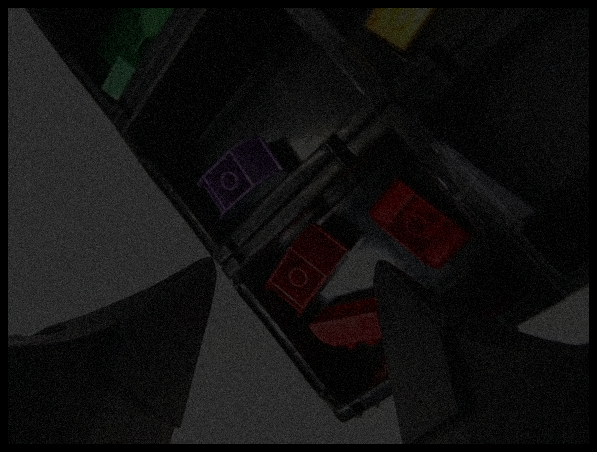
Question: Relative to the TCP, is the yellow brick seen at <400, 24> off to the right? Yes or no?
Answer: yes

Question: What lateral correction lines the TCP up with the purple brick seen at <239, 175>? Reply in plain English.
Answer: My estimate is 42 mm to the left.

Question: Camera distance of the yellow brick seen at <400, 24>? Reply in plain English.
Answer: 232 mm or so.

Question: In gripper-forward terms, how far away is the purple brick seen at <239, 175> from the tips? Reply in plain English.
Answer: 107 mm from the fingertips.

